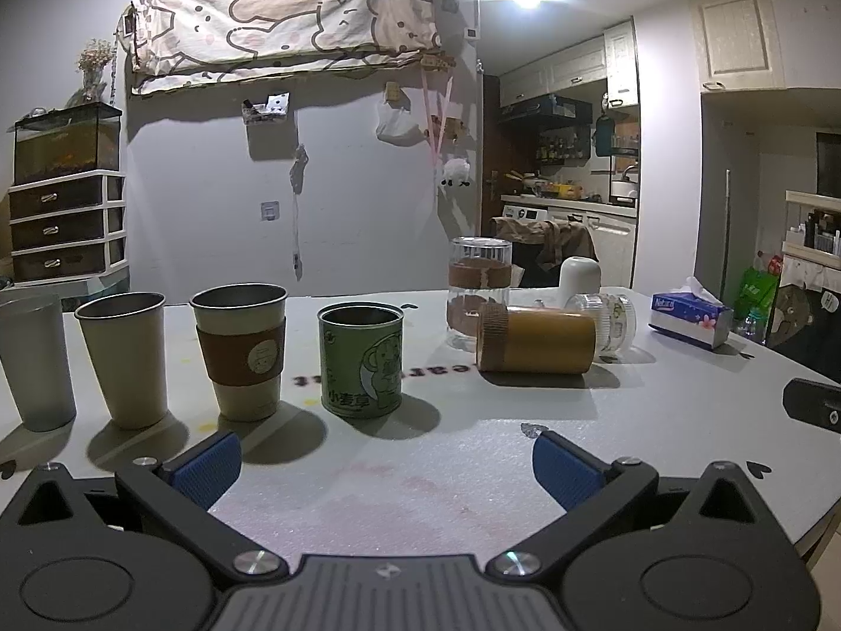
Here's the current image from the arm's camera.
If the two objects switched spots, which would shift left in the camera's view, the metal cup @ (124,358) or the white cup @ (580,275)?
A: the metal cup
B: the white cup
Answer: B
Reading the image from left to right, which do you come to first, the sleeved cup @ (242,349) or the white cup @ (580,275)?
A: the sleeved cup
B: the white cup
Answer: A
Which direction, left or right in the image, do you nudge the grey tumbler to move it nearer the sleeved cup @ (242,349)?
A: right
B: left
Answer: A
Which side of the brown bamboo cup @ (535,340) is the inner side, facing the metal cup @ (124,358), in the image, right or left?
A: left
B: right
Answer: A
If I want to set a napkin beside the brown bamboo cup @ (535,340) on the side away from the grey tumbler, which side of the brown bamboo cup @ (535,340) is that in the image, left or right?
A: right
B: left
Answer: A
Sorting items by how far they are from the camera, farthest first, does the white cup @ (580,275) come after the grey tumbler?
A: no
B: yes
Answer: A
